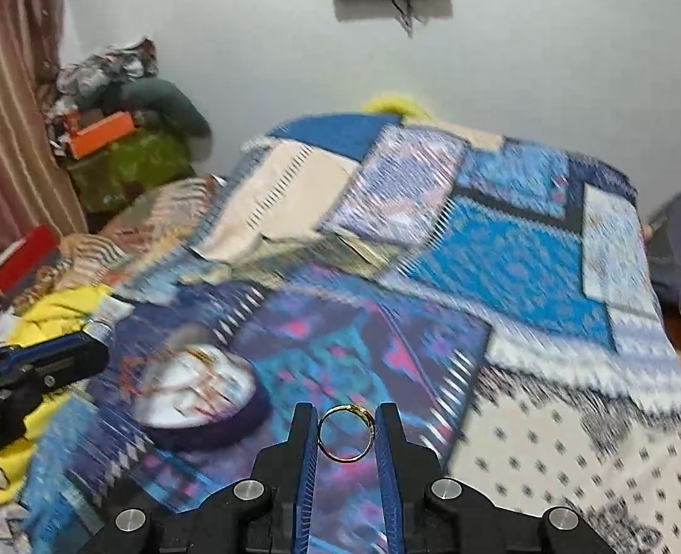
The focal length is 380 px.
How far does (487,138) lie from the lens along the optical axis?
69.1 cm

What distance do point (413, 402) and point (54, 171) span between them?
1920 mm

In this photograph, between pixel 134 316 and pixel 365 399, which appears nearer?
pixel 365 399

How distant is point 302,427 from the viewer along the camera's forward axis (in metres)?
0.10

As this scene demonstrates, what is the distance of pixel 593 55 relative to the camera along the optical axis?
3.053 feet

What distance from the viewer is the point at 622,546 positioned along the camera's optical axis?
0.13 m

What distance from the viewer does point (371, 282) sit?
377 millimetres

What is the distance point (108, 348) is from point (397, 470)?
1.327 feet

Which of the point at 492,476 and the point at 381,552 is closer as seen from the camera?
the point at 381,552

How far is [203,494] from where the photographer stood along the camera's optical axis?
0.714 ft

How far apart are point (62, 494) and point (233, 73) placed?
1.64m

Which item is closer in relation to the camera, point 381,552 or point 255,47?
point 381,552

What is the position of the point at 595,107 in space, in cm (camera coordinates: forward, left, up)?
(104.0, -88.4, 62.5)

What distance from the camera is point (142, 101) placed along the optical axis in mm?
1351

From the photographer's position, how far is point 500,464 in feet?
0.71

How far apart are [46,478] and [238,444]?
318 mm

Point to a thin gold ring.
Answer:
(345, 435)

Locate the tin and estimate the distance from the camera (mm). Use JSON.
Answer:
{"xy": [193, 392], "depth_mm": 265}

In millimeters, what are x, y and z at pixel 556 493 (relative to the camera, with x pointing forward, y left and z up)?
(194, -144, -138)
